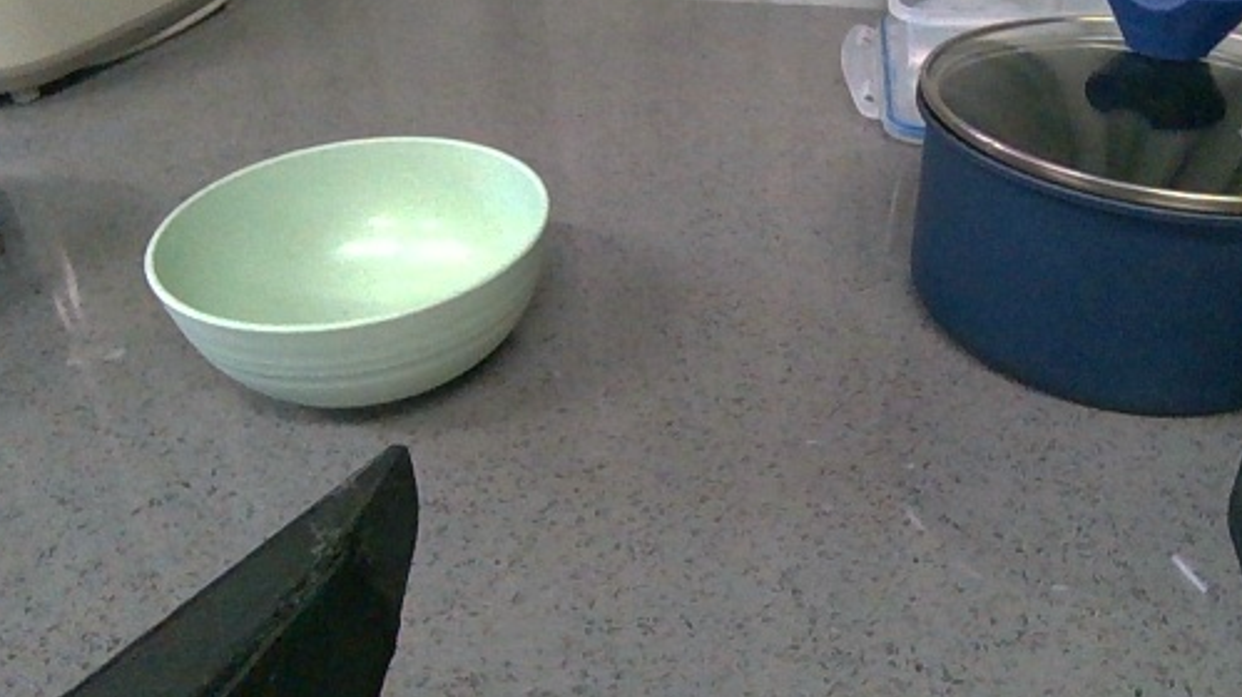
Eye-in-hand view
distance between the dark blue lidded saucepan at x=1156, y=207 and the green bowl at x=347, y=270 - 30.4 centimeters
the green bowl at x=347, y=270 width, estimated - 11.9 centimeters
